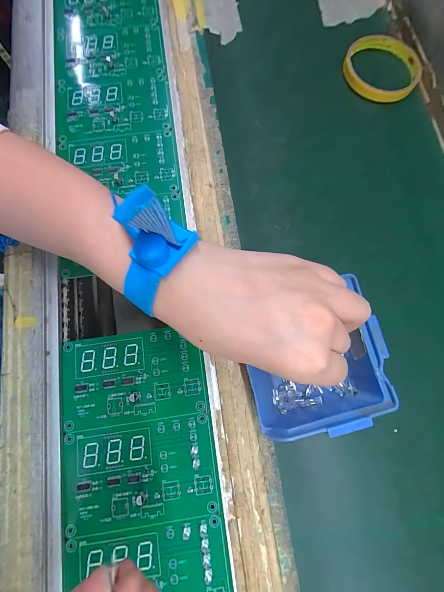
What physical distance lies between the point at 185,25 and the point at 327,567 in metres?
0.553

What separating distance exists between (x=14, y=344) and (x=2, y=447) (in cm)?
8.2

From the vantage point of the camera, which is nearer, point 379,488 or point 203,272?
point 203,272

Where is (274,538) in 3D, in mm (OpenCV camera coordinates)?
(40, 183, 207)

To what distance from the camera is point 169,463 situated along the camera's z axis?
0.747 feet

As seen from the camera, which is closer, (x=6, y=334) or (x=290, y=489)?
(x=290, y=489)

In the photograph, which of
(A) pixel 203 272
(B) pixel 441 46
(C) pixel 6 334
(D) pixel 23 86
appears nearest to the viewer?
(A) pixel 203 272

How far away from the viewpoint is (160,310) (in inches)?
5.86

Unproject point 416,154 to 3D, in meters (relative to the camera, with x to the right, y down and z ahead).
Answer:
(0.208, -0.151, 0.292)

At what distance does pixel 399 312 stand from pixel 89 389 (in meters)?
0.284

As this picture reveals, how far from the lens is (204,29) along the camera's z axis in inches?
12.88

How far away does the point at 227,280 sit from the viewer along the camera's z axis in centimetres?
14.3

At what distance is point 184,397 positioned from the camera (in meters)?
0.240

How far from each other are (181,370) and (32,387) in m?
0.126

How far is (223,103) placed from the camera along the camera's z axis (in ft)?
0.971

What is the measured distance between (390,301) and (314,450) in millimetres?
145

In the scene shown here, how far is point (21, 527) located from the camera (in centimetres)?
20.8

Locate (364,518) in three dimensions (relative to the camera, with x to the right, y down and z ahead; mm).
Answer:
(109, 171, 210)

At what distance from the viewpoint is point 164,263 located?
0.440 feet

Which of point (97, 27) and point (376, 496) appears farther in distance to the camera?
point (97, 27)

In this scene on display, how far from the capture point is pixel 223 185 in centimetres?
27.1

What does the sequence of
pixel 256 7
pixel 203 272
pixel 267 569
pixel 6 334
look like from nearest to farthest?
pixel 203 272 < pixel 267 569 < pixel 6 334 < pixel 256 7

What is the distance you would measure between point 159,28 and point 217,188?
0.253 meters
